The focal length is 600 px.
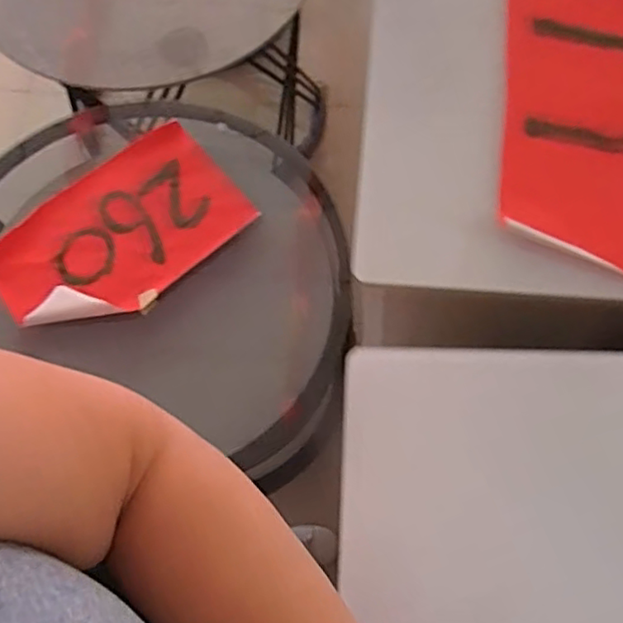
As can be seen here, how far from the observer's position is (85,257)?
100.8 cm

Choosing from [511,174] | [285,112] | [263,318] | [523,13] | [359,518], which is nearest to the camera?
[359,518]

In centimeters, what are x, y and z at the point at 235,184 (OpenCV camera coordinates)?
(-12.3, -21.0, 107.4)

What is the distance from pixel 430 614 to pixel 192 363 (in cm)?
63.9

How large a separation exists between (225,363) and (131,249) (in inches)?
9.68

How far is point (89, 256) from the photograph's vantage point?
100.7cm

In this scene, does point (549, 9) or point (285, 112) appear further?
point (285, 112)

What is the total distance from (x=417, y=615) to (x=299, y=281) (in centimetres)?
67.8

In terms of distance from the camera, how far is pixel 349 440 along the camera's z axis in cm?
36.5

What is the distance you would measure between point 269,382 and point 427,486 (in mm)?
552

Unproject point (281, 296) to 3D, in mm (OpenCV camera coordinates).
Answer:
(-44, -20, 962)

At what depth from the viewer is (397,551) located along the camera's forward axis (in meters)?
0.345

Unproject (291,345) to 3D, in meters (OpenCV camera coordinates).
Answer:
(-0.028, 0.054, 0.915)

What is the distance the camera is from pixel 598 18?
48.6 cm

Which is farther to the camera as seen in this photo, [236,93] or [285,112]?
[236,93]

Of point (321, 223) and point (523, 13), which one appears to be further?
point (321, 223)

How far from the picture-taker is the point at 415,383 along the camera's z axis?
1.255 ft

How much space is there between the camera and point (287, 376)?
897 mm

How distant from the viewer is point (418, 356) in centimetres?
39.4

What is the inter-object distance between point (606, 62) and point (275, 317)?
59.0 cm

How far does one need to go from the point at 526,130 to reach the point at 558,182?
0.046 meters

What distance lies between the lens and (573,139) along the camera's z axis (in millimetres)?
448

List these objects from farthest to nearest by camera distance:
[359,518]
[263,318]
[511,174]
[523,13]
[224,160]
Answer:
[224,160]
[263,318]
[523,13]
[511,174]
[359,518]
